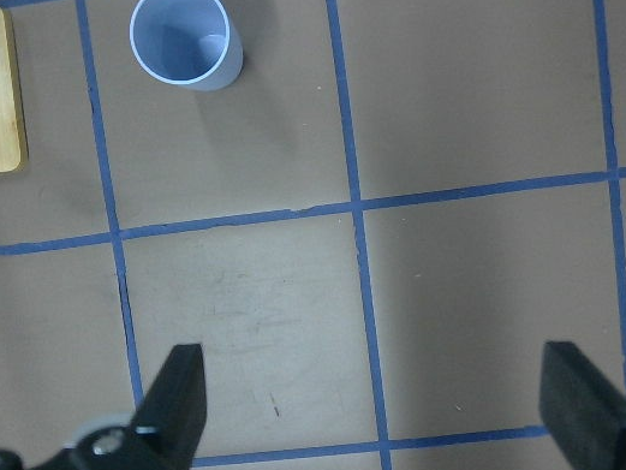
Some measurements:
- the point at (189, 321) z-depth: 57 cm
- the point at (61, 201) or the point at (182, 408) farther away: The point at (61, 201)
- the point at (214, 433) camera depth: 58 cm
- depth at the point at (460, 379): 55 cm
